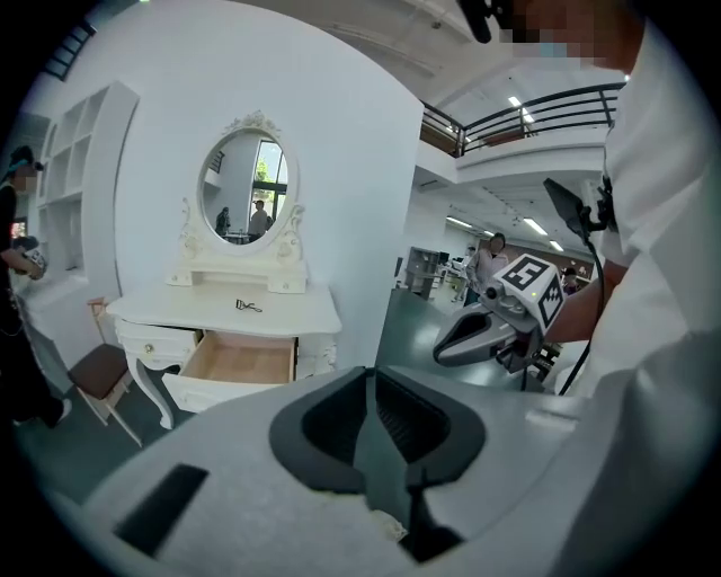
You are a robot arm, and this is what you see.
(1) Compared with the spot at <451, 198>, is the spot at <412, 334> closer to the camera?
Solution: yes
(2) What's the distance from my viewpoint to the spot at <238, 152>? Use cm.
Solution: approximately 64.1 centimeters
(3) Give me the depth of the spot at <362, 247>. Use cm.
Solution: approximately 100.8 centimeters
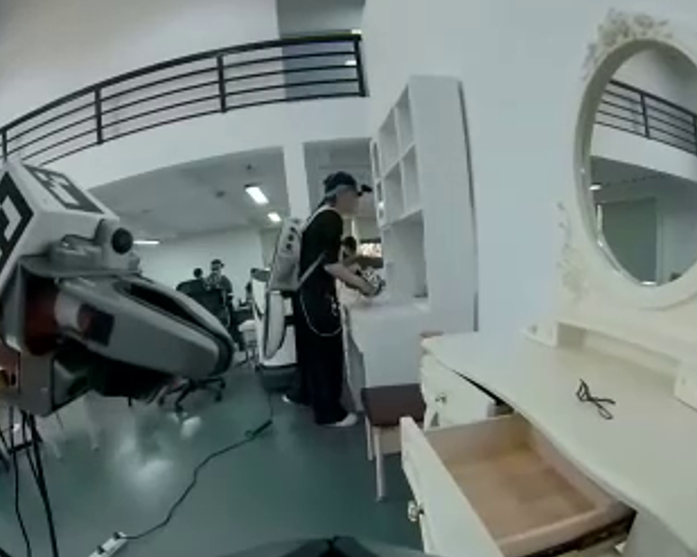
(4) Compared with the spot at <98, 116>, is the spot at <508, 258> closer to the camera?
Solution: yes
(5) What's the distance from my viewpoint to the spot at <165, 80>? Use cm.
Solution: approximately 390.0 centimeters
(6) Give me the depth of the spot at <630, 553>. Use cm.
Solution: approximately 30.8 centimeters
